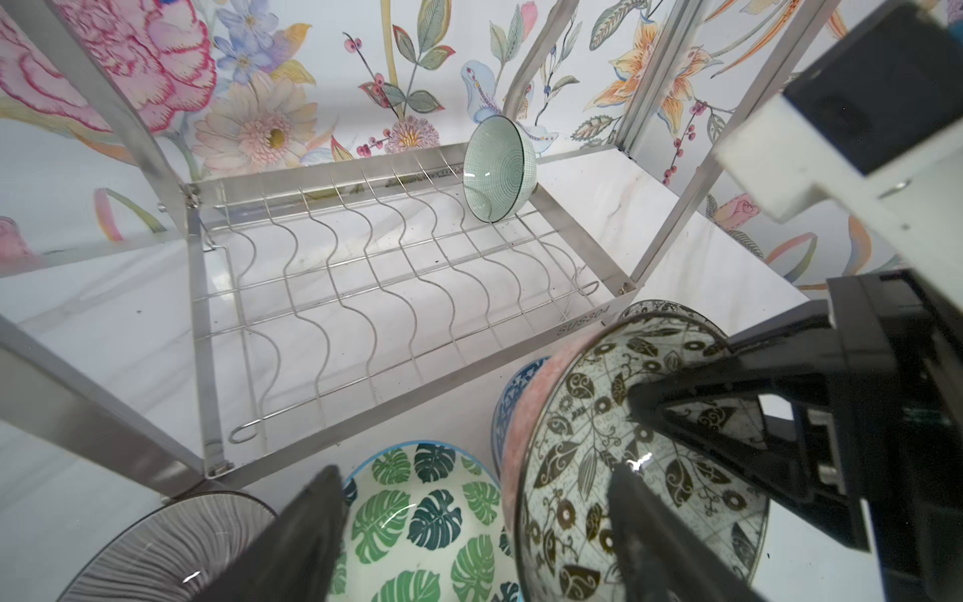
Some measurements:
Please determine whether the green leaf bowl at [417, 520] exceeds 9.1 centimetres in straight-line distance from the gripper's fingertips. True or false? True.
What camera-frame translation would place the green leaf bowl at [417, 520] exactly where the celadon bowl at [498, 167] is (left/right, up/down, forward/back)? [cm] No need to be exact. Right: 7 centimetres, then up: 30 centimetres, then forward: 18 centimetres.
